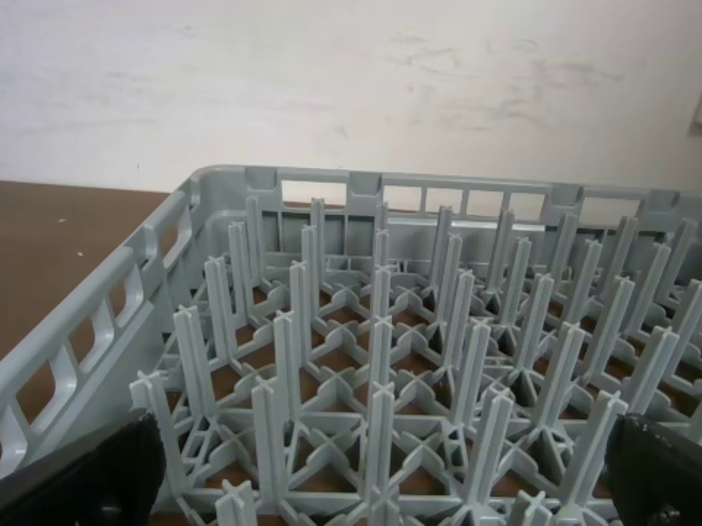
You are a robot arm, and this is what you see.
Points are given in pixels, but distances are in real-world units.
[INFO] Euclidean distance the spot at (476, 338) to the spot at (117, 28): 539 mm
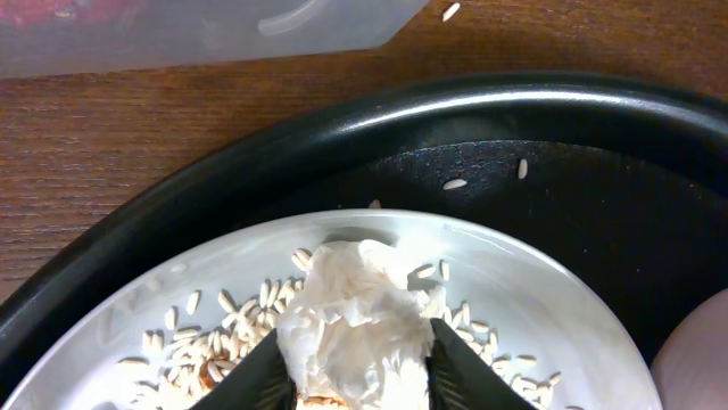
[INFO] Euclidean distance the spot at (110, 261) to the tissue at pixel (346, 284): 55 mm
